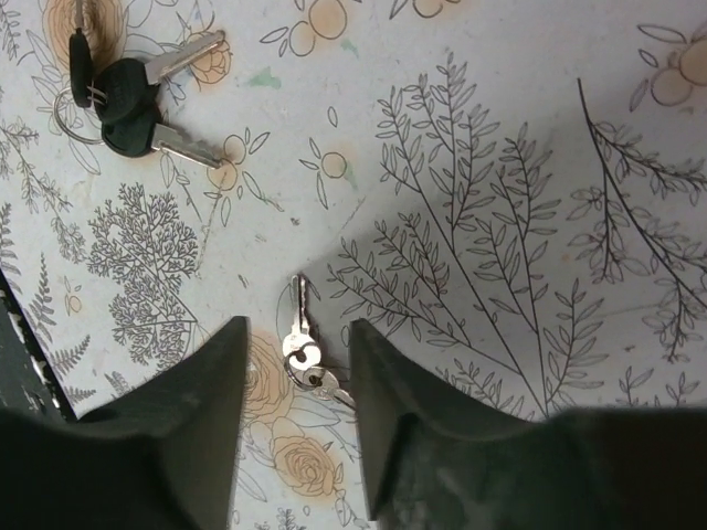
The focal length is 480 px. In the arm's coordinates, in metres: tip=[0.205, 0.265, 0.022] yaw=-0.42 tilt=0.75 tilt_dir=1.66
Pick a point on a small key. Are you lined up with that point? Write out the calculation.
Small key: at (298, 341)
Going straight down, the gripper lands at: (321, 312)
Offset right in the picture ≈ -0.008 m
Offset up in the picture ≈ -0.011 m
Picture right, in the arm's axes = (cos(yaw), sin(yaw)) = (cos(-0.42), sin(-0.42)) = (0.913, -0.408)
Picture up, in the arm's axes = (-sin(yaw), cos(yaw)) = (0.408, 0.913)
Move = offset right × picture right + offset up × picture up = -0.008 × (0.913, -0.408) + (-0.011) × (0.408, 0.913) = (-0.012, -0.007) m
Target = tip + move = (0.205, 0.265) + (-0.012, -0.007) = (0.193, 0.258) m
Length of the move = √((-0.012)² + (-0.007)²) = 0.014 m
Lined up (within 0.02 m)? 0.014 < 0.02, so yes
